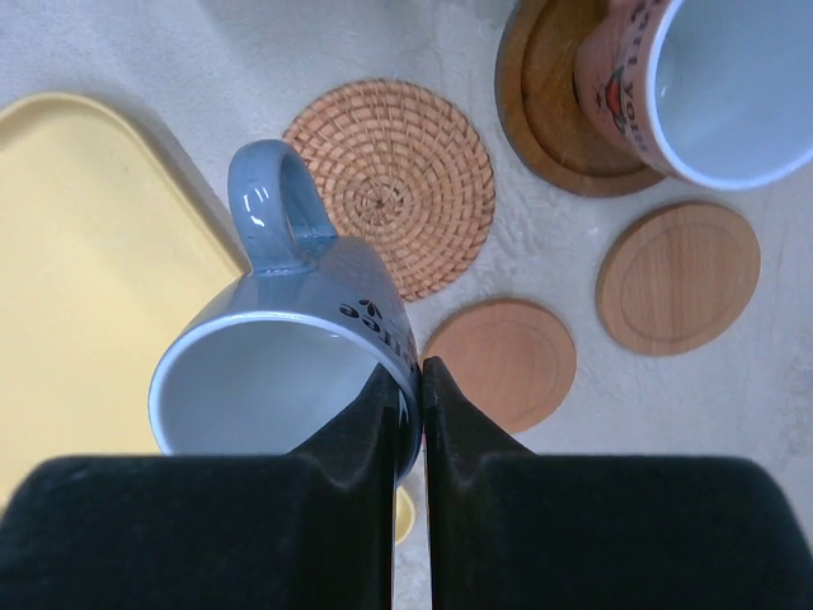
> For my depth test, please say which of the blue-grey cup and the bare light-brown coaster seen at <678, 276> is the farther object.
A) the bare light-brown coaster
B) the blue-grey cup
A
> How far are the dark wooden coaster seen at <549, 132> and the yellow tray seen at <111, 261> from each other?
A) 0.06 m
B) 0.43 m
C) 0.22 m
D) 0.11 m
C
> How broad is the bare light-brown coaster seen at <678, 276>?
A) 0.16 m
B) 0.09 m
B
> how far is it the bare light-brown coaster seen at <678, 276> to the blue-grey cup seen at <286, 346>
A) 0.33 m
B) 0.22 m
B
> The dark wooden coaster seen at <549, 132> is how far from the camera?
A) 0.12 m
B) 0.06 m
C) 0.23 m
C
